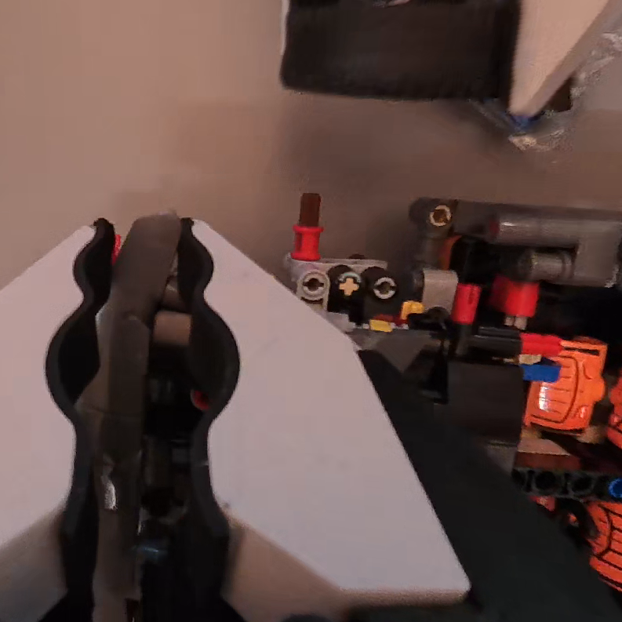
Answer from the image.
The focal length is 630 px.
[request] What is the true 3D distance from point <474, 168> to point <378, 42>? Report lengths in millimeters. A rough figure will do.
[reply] 104
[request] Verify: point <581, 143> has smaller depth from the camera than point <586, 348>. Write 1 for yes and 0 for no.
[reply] 0
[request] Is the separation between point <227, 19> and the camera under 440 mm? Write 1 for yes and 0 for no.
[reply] 1
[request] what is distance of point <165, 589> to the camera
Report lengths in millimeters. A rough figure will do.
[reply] 139
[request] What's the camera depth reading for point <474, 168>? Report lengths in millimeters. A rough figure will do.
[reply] 206
